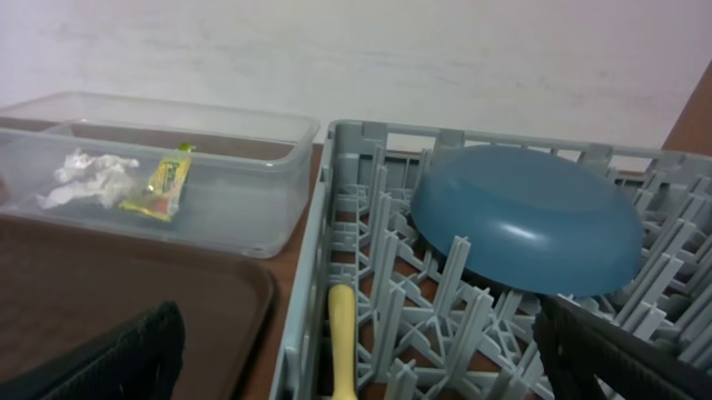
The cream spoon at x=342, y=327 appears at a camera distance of 26.8 cm.
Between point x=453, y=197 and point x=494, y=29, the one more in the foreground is point x=453, y=197.
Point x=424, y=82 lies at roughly 56.4 cm from the camera.
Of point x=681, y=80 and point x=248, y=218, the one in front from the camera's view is point x=248, y=218.
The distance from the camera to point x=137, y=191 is 34.1 cm.
